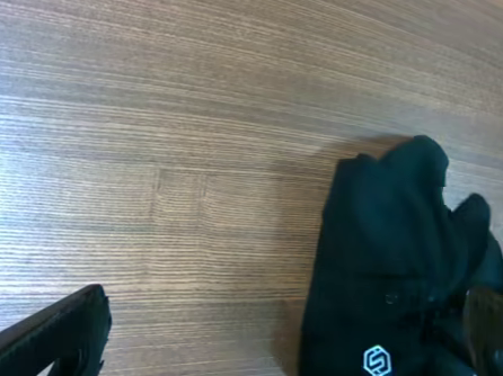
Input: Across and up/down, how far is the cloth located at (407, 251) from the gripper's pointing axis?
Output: right by 0.097 m, down by 0.117 m
